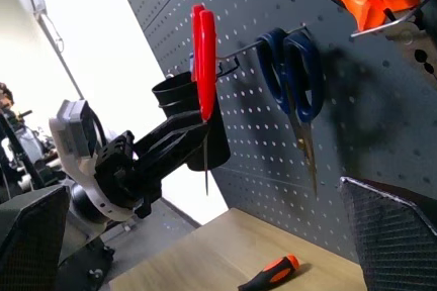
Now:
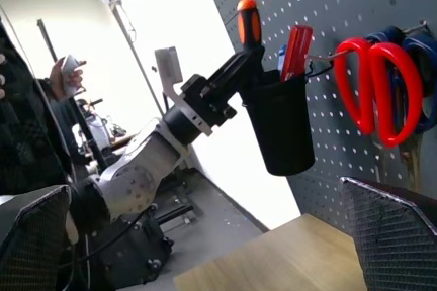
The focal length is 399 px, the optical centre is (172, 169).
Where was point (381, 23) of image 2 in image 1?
[271, 25]
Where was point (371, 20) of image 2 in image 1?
[263, 23]
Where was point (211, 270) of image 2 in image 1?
[146, 270]
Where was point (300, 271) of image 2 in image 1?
[228, 261]
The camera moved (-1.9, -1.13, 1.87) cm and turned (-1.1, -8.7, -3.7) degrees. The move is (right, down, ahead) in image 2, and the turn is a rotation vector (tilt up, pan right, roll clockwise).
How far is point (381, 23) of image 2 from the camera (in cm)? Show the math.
Match in image 1: (271, 25)
Lens distortion: small
Without the rotation = (271, 25) rotated by (1.1, 8.7, 3.7) degrees = (349, 17)
Disparity in x = 349 - 381 = -32 px
Pixels from centre = 349 - 172 = 177 px
Depth = (focal length * move right - pixels from centre * move ahead) / disparity = (399 * (-1.9) - 177 * 1.87) / (-32) = (-758.1 - 330.99) / (-32) = -1089.09 / (-32) = 34.0 cm
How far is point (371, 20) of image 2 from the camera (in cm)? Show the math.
Match in image 1: (263, 23)
Lens distortion: small
Without the rotation = (263, 23) rotated by (1.1, 8.7, 3.7) degrees = (341, 15)
Disparity in x = 341 - 371 = -30 px
Pixels from centre = 341 - 172 = 169 px
Depth = (focal length * move right - pixels from centre * move ahead) / disparity = (399 * (-1.9) - 169 * 1.87) / (-30) = (-758.1 - 316.03) / (-30) = -1074.13 / (-30) = 35.8 cm
